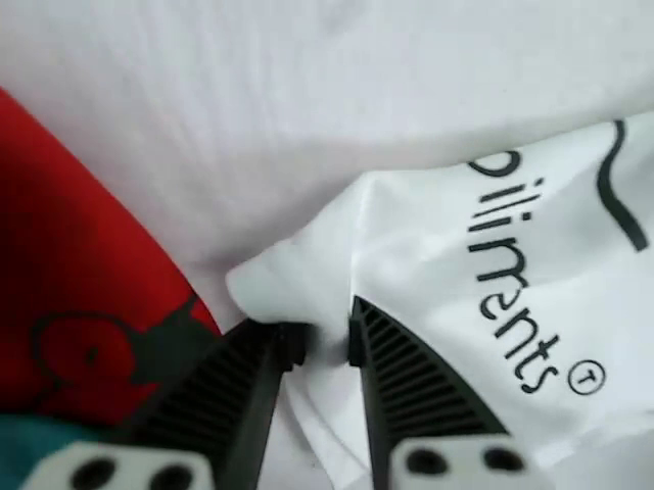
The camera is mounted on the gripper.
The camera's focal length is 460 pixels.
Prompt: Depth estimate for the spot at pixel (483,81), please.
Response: about 112 mm

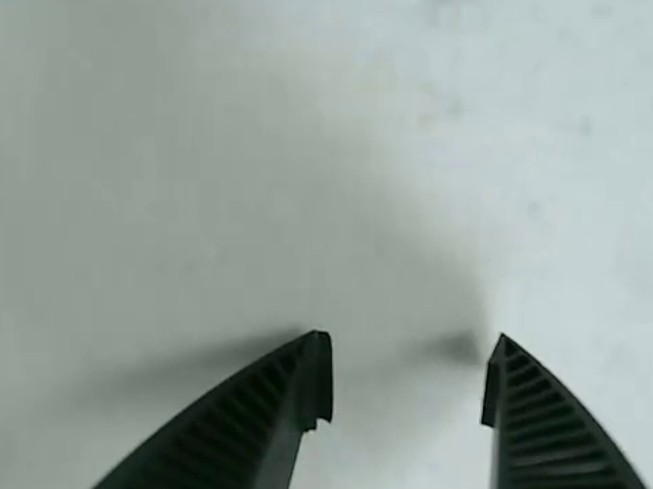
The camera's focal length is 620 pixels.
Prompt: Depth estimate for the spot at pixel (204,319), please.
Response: about 123 mm

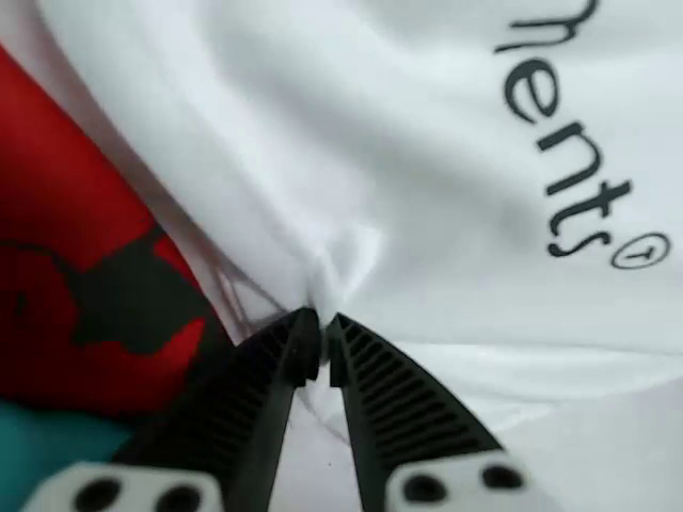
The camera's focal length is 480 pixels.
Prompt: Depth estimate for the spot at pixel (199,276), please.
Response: about 127 mm

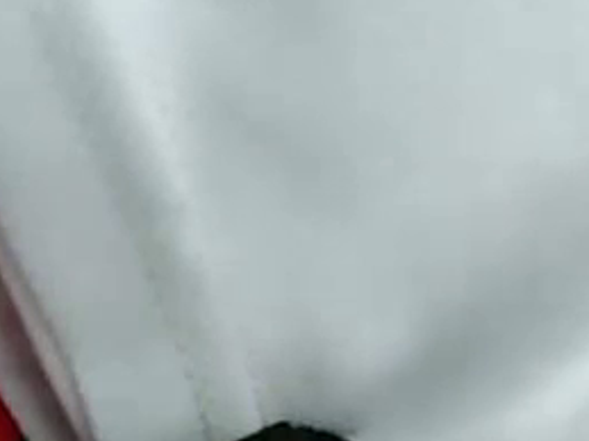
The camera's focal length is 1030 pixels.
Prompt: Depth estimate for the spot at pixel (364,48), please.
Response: about 107 mm

